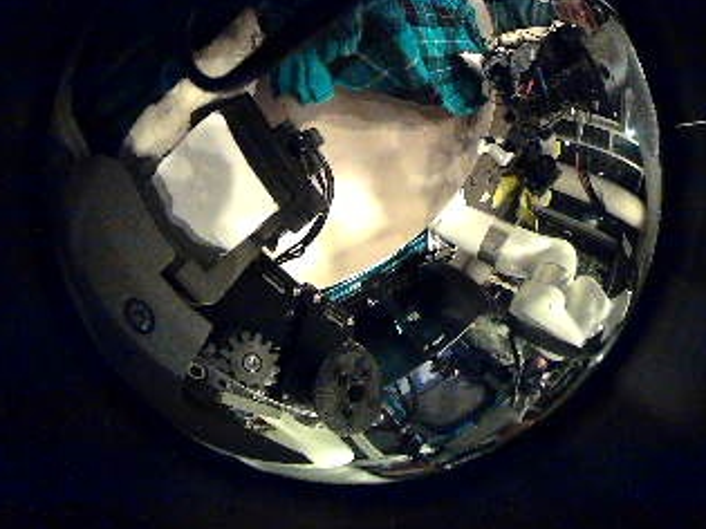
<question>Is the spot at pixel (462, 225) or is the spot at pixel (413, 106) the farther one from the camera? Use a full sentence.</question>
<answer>In this photo, of the spot at pixel (462, 225) and the spot at pixel (413, 106), the more distant one is the spot at pixel (462, 225).</answer>
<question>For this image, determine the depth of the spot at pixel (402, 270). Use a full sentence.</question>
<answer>The distance from the camera to the spot at pixel (402, 270) is 43.7 cm.</answer>
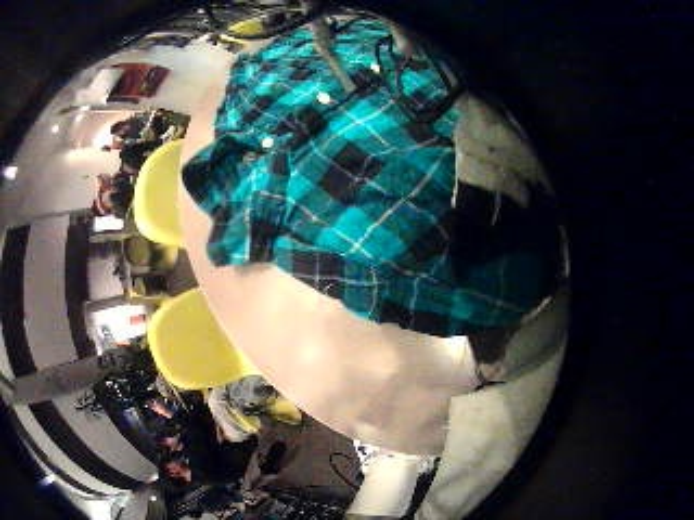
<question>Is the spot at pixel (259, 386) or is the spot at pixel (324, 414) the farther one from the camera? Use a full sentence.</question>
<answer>In this photo, of the spot at pixel (259, 386) and the spot at pixel (324, 414), the more distant one is the spot at pixel (259, 386).</answer>
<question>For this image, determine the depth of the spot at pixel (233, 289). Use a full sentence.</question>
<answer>The distance from the camera to the spot at pixel (233, 289) is 20.4 cm.</answer>
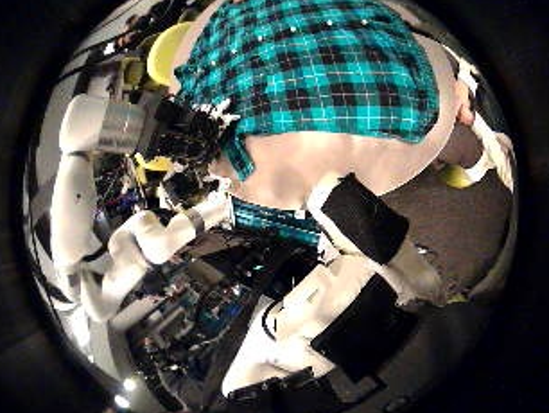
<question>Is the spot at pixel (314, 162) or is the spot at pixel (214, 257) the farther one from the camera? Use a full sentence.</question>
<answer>In this photo, of the spot at pixel (314, 162) and the spot at pixel (214, 257), the more distant one is the spot at pixel (214, 257).</answer>
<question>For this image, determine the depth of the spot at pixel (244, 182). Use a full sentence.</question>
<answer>The distance from the camera to the spot at pixel (244, 182) is 35.4 cm.</answer>
